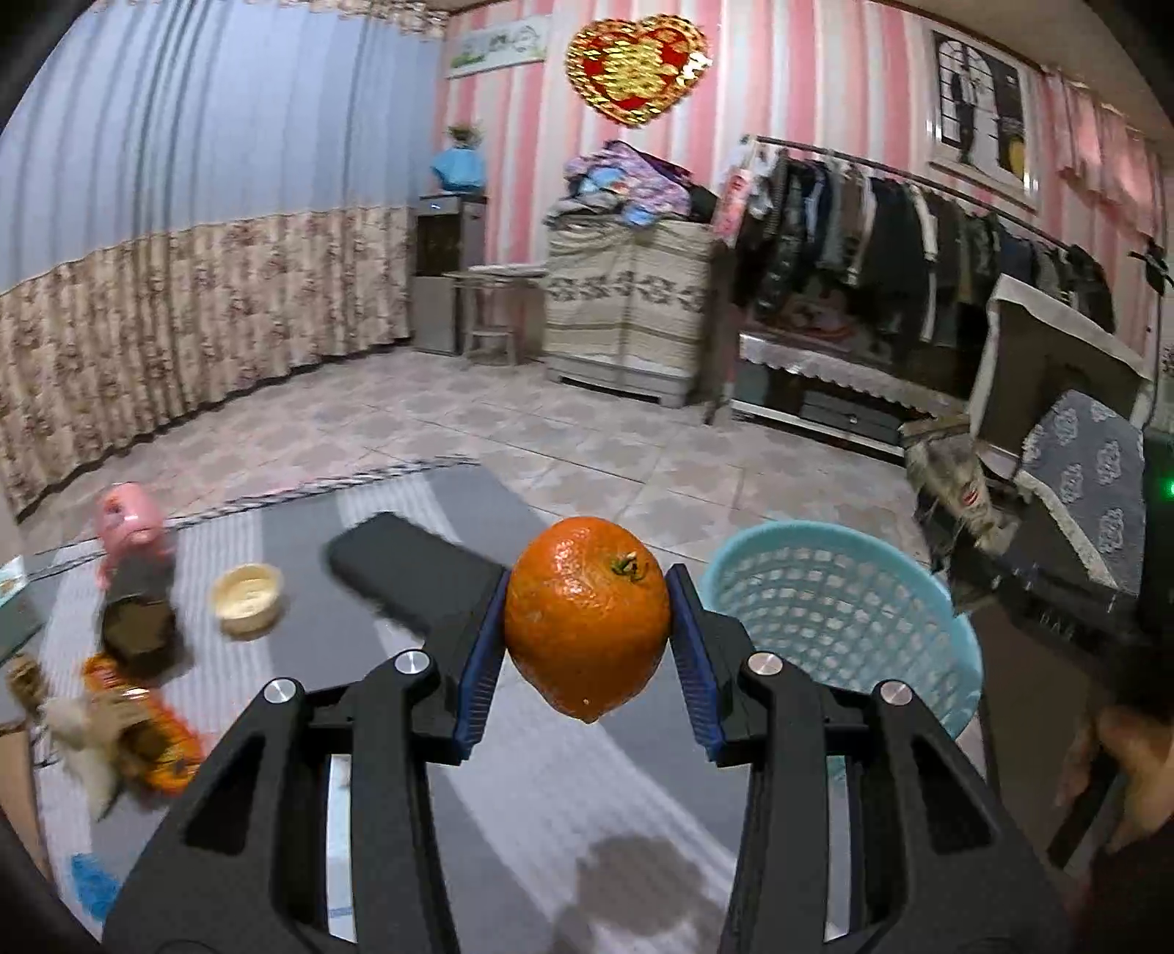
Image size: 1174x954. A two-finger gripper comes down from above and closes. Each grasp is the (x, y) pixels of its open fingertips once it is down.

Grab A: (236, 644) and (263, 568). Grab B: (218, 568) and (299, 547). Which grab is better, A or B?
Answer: A

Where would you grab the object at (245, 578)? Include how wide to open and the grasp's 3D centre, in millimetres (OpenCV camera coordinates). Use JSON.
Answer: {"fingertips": [[208, 625], [293, 580]], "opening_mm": 83, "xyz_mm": [-251, 102, 259]}

